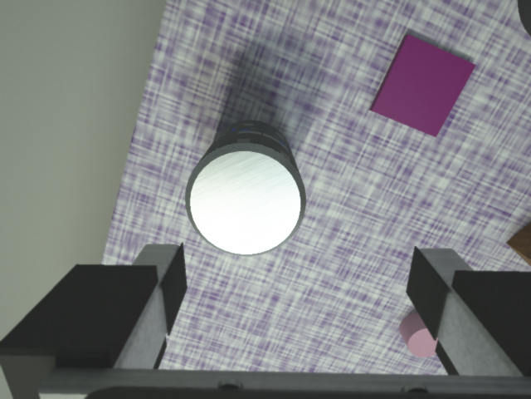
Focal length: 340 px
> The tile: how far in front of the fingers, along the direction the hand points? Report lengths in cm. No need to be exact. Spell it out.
Nineteen centimetres
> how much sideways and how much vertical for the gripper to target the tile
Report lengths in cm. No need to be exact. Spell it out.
Eleven centimetres to the right / five centimetres up
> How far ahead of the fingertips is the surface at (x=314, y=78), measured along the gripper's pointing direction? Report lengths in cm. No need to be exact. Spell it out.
Nineteen centimetres
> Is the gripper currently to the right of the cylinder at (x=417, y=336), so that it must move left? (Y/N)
N
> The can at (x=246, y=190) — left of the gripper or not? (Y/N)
Y
